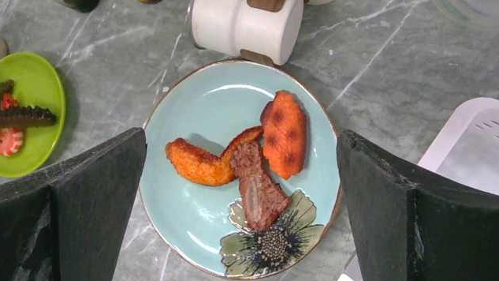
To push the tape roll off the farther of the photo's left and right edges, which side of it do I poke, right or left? right
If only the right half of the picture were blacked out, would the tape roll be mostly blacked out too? yes
